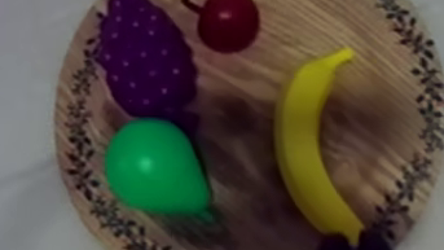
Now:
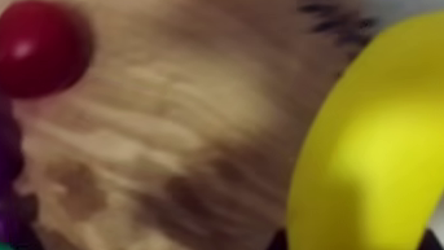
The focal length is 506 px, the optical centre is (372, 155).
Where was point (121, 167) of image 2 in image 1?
[267, 105]
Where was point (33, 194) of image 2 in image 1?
[198, 114]
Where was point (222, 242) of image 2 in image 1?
[327, 162]
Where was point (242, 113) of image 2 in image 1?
[351, 84]
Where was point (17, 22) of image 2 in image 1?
out of view
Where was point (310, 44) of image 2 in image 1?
[396, 50]
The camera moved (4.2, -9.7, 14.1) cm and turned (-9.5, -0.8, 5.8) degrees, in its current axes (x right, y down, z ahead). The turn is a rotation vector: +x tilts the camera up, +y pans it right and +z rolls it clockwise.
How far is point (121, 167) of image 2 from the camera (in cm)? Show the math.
Same point in image 1: (267, 105)
Lens distortion: too large to triangulate
Depth: about 22.4 cm
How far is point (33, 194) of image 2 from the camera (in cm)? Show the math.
Same point in image 1: (198, 114)
Lens distortion: too large to triangulate
Depth: about 21.4 cm
